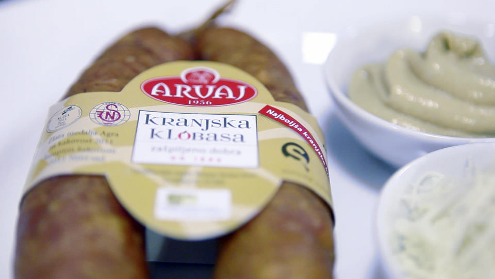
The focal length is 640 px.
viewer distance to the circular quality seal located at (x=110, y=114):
17.2 cm
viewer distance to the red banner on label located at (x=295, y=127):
17.6 cm
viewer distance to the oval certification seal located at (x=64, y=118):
17.3 cm
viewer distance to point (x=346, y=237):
18.9 cm
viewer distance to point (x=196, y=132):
16.9 cm
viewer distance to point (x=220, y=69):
19.6 cm
